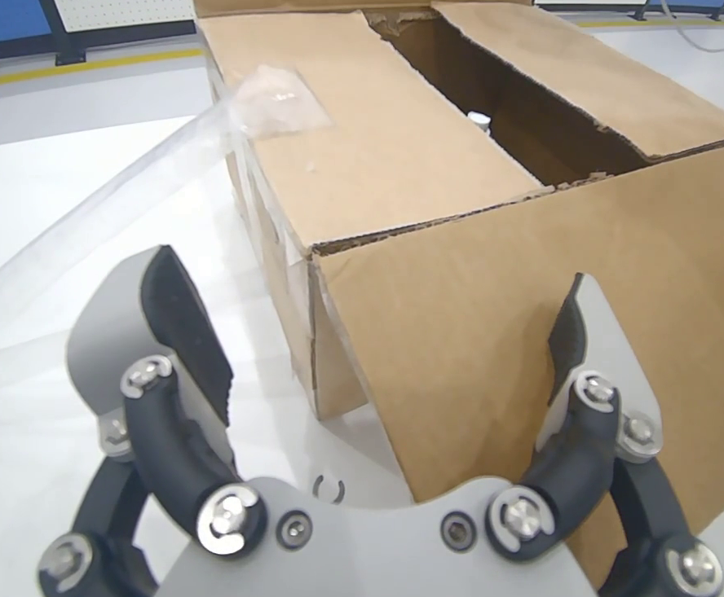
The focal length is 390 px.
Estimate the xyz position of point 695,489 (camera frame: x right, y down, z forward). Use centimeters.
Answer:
(10.3, 6.0, 11.6)

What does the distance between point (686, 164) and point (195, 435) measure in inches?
8.33

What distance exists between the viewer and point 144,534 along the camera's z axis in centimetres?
22.3

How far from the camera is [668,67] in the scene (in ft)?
7.959

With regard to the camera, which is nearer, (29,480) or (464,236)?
(464,236)

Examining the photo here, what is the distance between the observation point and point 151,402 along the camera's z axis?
0.264 ft

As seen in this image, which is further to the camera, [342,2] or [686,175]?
[342,2]

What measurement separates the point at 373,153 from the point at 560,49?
0.184 m

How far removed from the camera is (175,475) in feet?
0.237

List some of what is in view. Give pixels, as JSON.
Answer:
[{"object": "long film", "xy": [50, 232]}, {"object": "white cap", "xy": [477, 116]}]

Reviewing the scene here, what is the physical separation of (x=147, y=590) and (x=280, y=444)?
18.4cm

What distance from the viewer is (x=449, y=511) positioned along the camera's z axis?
64mm

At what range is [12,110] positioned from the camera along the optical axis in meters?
1.525

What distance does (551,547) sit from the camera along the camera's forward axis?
0.194 feet

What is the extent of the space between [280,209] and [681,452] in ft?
0.505

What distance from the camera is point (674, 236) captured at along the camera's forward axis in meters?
0.142

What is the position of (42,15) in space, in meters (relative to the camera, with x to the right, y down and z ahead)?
(-1.476, -1.283, 1.612)

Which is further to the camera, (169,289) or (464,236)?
(464,236)
